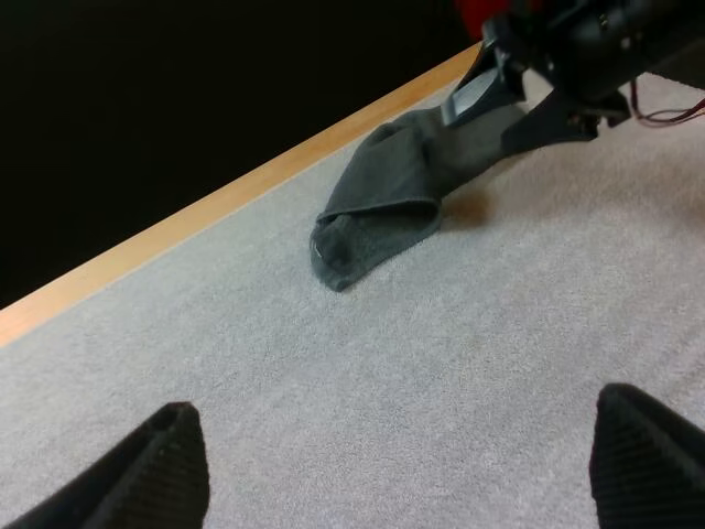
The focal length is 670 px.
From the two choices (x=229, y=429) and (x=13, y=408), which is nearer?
(x=229, y=429)

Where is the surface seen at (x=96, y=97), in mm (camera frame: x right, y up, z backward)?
(-306, 203, -767)

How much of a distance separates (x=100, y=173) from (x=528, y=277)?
0.488 meters

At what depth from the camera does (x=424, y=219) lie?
2.044 feet

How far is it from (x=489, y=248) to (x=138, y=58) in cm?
47.7

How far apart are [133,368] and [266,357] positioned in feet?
0.385

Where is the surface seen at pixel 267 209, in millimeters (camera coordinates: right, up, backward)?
(-104, 70, -704)

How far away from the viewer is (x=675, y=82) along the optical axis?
0.735m

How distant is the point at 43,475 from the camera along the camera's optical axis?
1.677 ft

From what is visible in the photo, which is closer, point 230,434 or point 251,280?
point 230,434

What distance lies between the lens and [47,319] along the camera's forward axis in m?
0.643

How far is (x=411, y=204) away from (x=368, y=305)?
0.110 meters

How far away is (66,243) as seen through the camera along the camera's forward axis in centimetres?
74.6

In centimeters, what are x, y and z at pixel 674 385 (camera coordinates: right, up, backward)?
(21.1, -7.4, -46.3)

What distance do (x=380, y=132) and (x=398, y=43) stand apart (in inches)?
11.07

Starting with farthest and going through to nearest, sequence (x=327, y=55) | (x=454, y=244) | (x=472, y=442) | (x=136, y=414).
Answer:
(x=327, y=55)
(x=454, y=244)
(x=136, y=414)
(x=472, y=442)

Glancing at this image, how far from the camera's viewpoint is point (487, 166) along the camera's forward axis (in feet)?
2.220

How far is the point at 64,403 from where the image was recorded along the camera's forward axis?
0.560 meters

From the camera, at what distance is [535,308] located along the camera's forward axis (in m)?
0.535

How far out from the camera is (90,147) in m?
0.756

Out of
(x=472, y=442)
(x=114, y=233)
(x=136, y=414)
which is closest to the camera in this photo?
(x=472, y=442)

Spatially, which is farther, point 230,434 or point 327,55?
point 327,55

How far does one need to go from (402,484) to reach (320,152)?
1.412 feet
